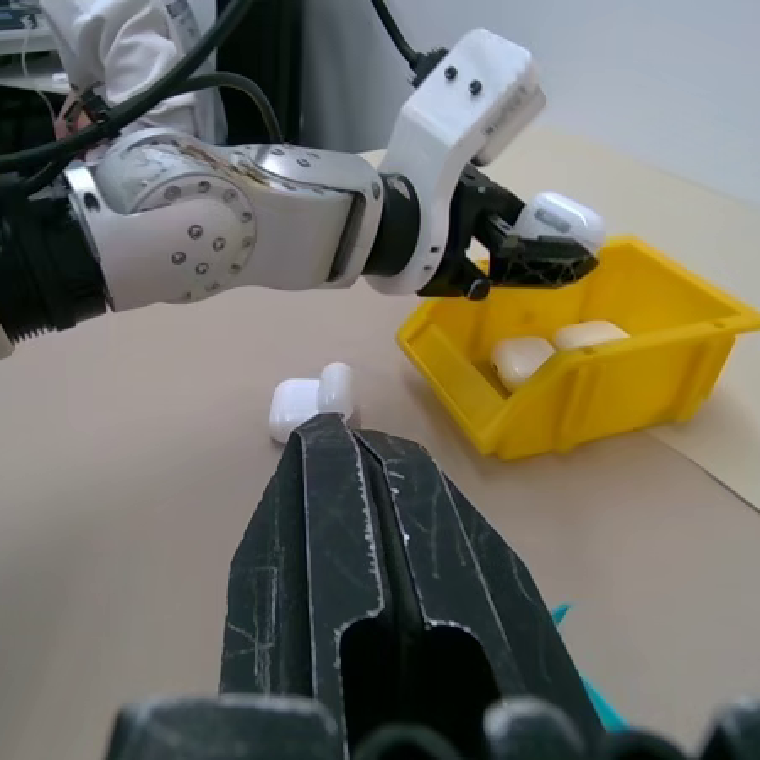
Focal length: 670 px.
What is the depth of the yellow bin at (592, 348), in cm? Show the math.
Actual size: about 17.1 cm
Edges: (441, 399), (737, 301)
Size in pixels = sqrt((737 - 441)^2 + (399 - 301)^2) = 312 px
Depth = focal length * actual size / size in pixels = 670 * 17.1 / 312 = 36.7 cm
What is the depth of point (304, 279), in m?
0.31
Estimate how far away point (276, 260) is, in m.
0.29
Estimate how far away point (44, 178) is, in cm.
24.9
